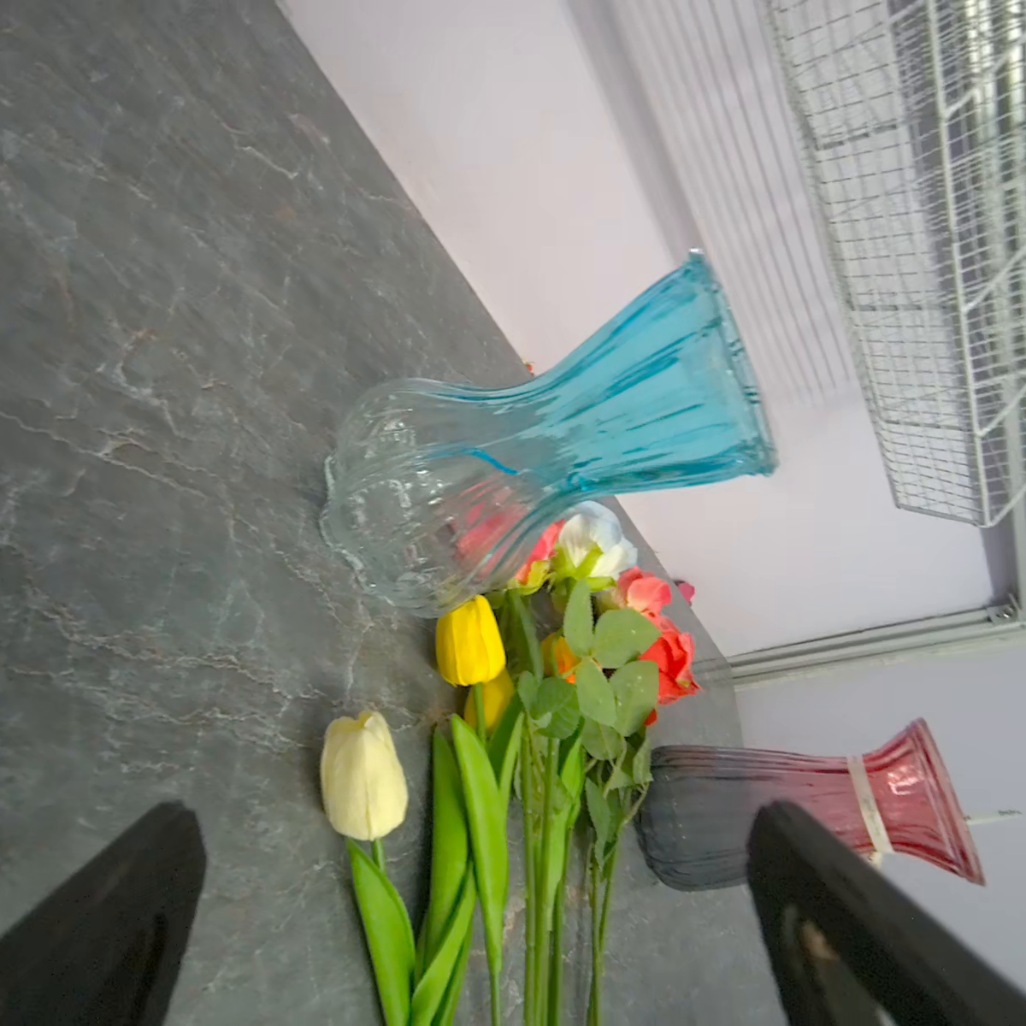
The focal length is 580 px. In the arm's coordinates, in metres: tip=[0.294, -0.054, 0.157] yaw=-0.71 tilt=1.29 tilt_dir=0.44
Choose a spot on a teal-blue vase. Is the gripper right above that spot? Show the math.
Teal-blue vase: pixel (455, 464)
Spot straight below the gripper: (57, 873)
Gap right in the image ~ 0.066 m
Gap up in the image ~ 0.140 m
Image right, in the arm's axes = (cos(yaw), sin(yaw)) = (cos(-0.71), sin(-0.71)) = (0.758, -0.652)
Image up, in the arm's axes = (-sin(yaw), cos(yaw)) = (0.652, 0.758)
Move = gap right * image right + gap up * image up = 0.066 * (0.758, -0.652) + 0.140 * (0.652, 0.758) = (0.141, 0.063) m
New position = tip + move = (0.294, -0.054) + (0.141, 0.063) = (0.435, 0.009) m
Length of the move = sqrt(0.141**2 + 0.063**2) = 0.154 m
Lined up (within 0.02 m)? 0.154 >= 0.02, so no
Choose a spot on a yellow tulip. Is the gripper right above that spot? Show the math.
Yellow tulip: pixel (364, 781)
Spot straight below the gripper: (57, 873)
Gap right in the image ~ 0.087 m
Gap up in the image ~ 0.032 m
Image right, in the arm's axes = (cos(yaw), sin(yaw)) = (cos(-0.71), sin(-0.71)) = (0.758, -0.652)
Image up, in the arm's axes = (-sin(yaw), cos(yaw)) = (0.652, 0.758)
Move = gap right * image right + gap up * image up = 0.087 * (0.758, -0.652) + 0.032 * (0.652, 0.758) = (0.087, -0.032) m
New position = tip + move = (0.294, -0.054) + (0.087, -0.032) = (0.381, -0.086) m
Length of the move = sqrt(0.087**2 + (-0.032)**2) = 0.093 m
Lined up (within 0.02 m)? 0.093 >= 0.02, so no
